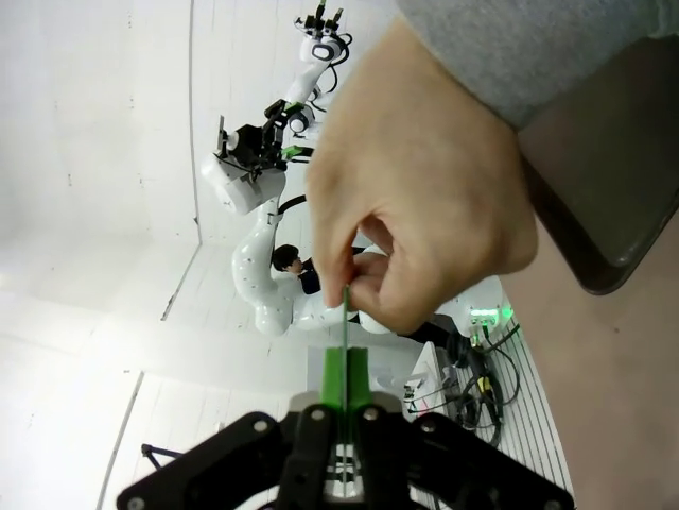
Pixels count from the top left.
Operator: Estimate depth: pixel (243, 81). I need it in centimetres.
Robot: Approximately 283.2 cm.
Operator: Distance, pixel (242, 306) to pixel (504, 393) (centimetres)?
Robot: Roughly 277.6 cm.
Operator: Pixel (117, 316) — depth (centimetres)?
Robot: It's about 294.2 cm away.
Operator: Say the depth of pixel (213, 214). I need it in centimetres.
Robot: Roughly 365.6 cm from the viewpoint.
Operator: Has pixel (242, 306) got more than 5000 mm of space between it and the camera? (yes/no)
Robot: No
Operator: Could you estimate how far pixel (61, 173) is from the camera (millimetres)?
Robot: Close to 3192 mm.
